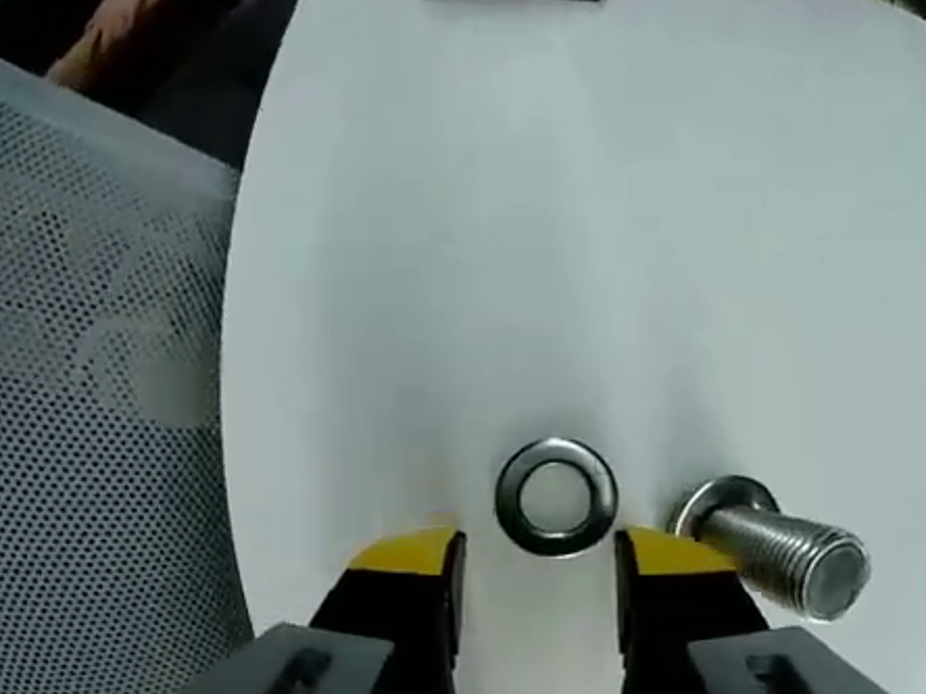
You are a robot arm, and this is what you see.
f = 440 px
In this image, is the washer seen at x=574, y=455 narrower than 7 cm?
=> yes
